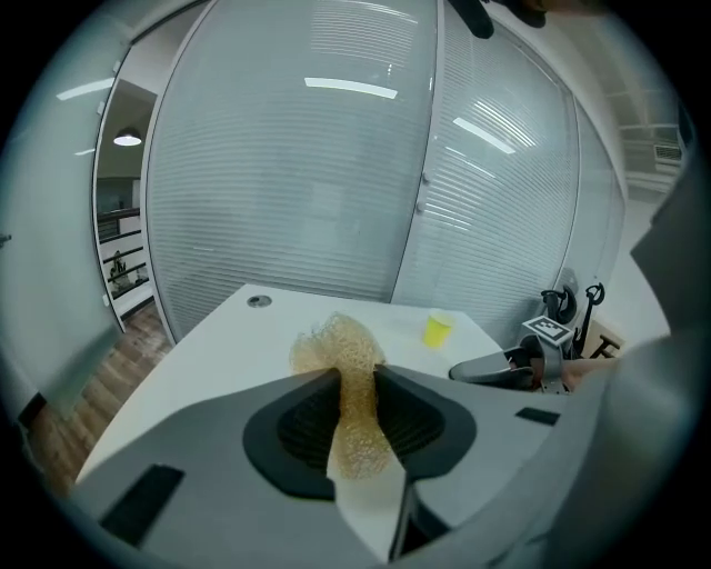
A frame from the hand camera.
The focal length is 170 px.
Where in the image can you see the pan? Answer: I can't see the pan here.
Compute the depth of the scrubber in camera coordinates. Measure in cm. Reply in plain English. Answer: Seen from the camera, the scrubber lies at a depth of 10.1 cm.
